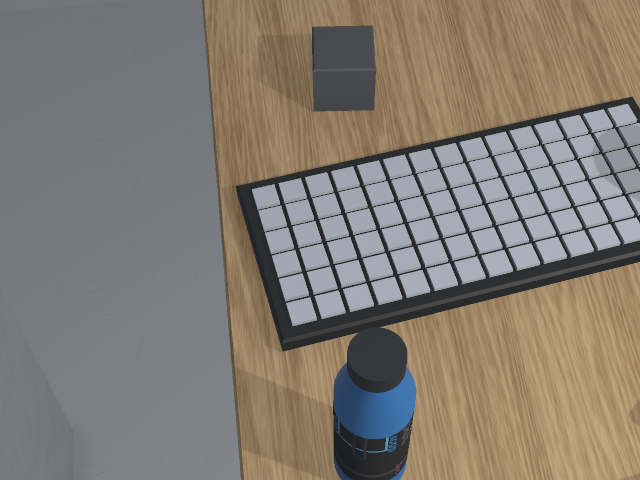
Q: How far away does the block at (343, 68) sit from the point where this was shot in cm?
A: 73.8cm.
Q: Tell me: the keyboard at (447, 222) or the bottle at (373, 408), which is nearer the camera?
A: The bottle.
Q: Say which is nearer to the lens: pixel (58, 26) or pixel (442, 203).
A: Pixel (442, 203).
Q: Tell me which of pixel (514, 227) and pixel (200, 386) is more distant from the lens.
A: Pixel (200, 386).
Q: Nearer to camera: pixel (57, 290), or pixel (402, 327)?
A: Pixel (402, 327).
